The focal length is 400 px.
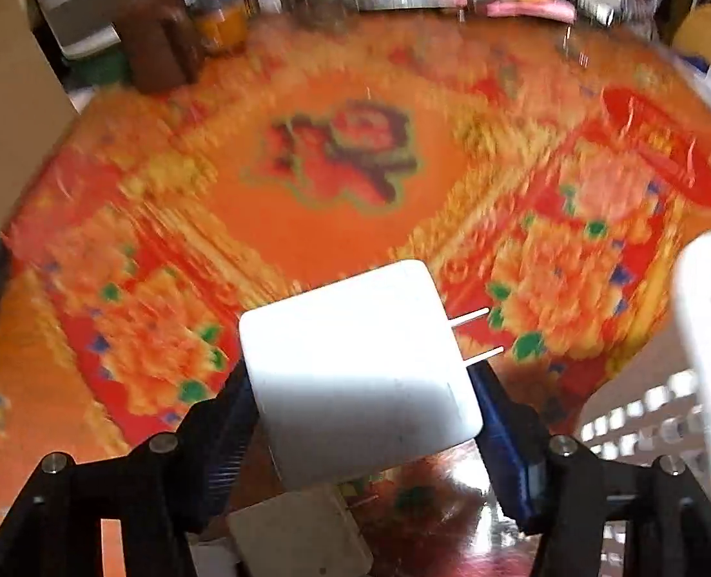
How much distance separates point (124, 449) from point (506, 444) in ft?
0.694

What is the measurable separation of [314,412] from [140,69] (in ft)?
1.408

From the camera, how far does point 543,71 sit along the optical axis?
1.075ft

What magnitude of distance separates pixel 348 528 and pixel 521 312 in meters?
0.147

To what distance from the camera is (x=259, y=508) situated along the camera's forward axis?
14.8 centimetres

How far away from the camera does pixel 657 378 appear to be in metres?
0.088

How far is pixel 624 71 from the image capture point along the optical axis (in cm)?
33.2

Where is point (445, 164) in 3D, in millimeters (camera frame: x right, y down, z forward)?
(65, -89, 270)

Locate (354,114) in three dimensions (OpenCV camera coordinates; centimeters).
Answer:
(-0.1, -14.4, 30.6)

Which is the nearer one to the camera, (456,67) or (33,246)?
(33,246)

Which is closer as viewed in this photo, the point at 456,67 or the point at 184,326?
the point at 184,326

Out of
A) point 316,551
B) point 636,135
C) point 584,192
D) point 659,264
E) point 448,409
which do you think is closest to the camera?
point 448,409

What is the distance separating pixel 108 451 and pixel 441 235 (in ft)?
0.806

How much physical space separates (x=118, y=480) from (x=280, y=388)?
46 mm

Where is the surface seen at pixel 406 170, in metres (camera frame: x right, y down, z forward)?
(0.036, -0.084, 0.270)

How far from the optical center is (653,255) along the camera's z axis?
0.710 ft

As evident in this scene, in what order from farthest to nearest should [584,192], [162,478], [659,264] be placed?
[584,192]
[659,264]
[162,478]

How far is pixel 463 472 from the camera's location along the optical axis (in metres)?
0.174

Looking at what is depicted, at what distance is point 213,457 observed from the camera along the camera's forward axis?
0.243 ft

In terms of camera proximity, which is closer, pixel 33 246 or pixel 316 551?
pixel 316 551

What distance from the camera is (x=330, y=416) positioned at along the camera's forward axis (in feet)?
0.301

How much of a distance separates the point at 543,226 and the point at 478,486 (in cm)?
16.6

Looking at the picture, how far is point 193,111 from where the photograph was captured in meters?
0.336
